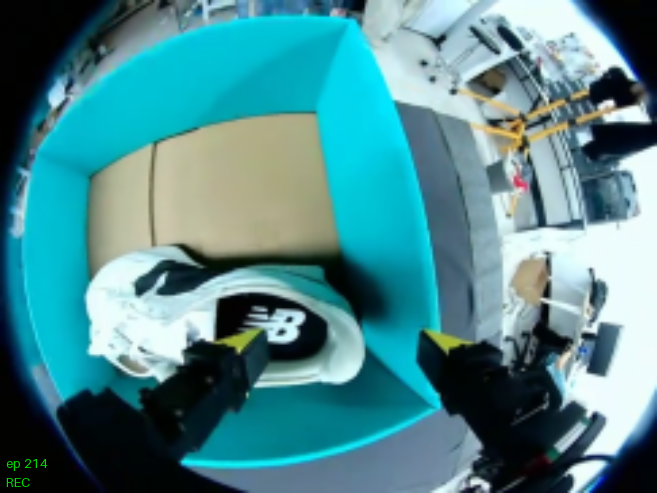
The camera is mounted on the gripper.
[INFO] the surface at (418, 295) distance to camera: 11.2 cm
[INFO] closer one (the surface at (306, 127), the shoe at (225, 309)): the shoe at (225, 309)
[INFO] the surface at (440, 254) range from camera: 27.5 cm
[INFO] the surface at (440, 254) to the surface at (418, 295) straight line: 18.7 cm
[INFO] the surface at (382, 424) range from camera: 10.2 cm
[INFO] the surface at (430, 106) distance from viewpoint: 127.9 cm
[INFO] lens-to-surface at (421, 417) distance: 10.4 cm
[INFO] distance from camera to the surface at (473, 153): 31.3 cm
